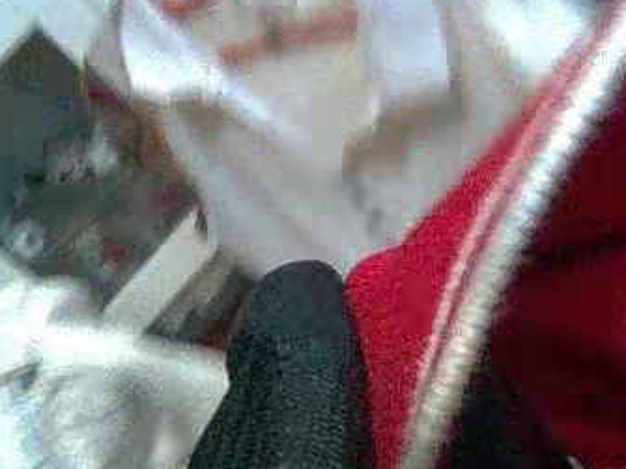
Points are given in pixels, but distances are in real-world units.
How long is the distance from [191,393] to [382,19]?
0.24 meters

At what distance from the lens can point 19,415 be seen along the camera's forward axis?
342 millimetres

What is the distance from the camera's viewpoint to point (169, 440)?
14.84 inches

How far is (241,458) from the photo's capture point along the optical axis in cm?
6.2

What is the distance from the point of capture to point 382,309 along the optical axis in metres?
0.07

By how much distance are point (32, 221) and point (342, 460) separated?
0.96m

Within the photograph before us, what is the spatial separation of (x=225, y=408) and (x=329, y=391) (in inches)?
0.41

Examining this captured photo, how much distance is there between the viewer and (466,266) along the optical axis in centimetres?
6.4

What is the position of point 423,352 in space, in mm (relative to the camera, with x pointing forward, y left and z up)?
(67, -10, -10)

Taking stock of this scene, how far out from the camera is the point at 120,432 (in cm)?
35.9

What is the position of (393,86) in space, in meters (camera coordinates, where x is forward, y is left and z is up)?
(0.468, -0.049, 0.090)

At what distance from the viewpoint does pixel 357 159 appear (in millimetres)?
504

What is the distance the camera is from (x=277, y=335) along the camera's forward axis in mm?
71

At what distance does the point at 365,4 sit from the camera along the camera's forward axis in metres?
0.45

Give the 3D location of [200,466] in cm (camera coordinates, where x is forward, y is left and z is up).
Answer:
(6.7, 1.0, -2.0)
